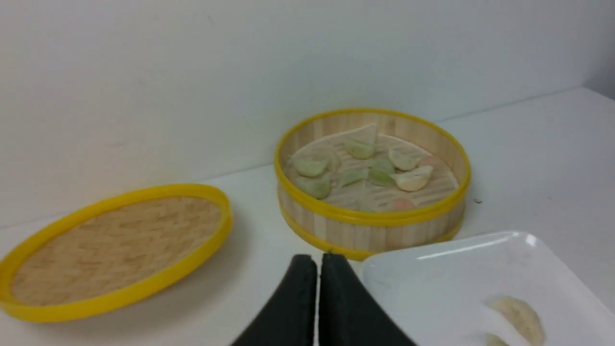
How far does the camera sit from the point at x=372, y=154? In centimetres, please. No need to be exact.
The depth is 64 centimeters.
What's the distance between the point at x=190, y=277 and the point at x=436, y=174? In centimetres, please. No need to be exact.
About 35 centimeters.
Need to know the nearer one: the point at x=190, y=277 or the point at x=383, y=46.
The point at x=190, y=277 is nearer the lens.
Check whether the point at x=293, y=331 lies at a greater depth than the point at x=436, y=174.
No.
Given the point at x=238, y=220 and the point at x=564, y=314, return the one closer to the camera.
The point at x=564, y=314 is closest.
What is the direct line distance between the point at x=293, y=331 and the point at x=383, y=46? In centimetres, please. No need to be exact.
That's roughly 63 centimeters.
